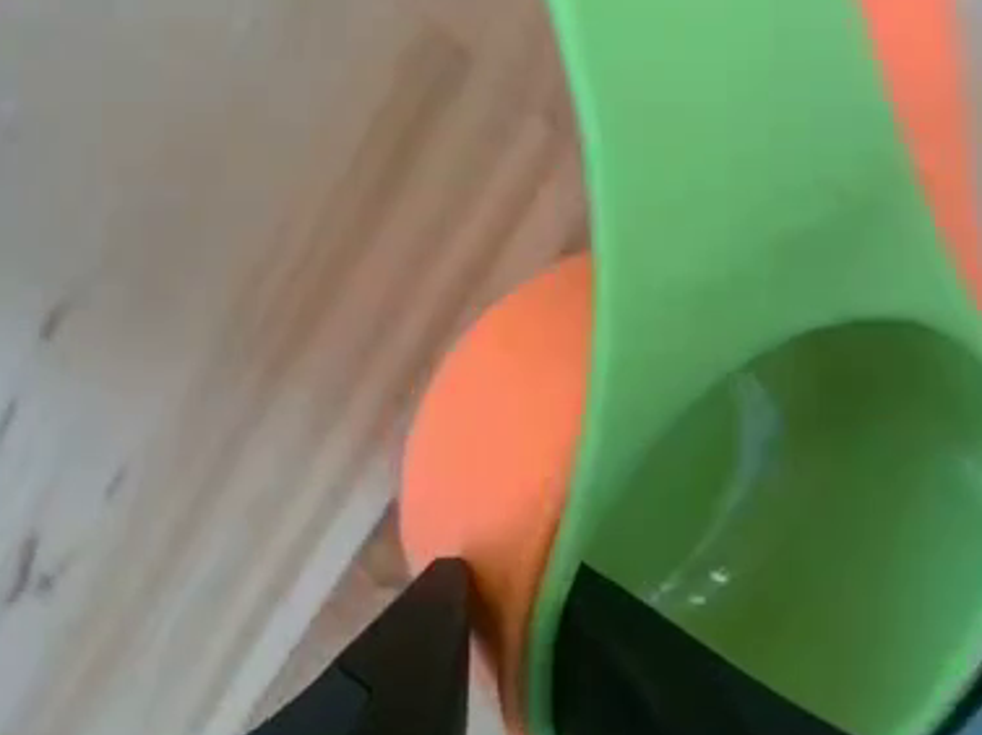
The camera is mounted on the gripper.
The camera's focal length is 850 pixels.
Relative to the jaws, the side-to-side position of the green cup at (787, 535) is 5 centimetres right.
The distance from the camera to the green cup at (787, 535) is 14 centimetres.
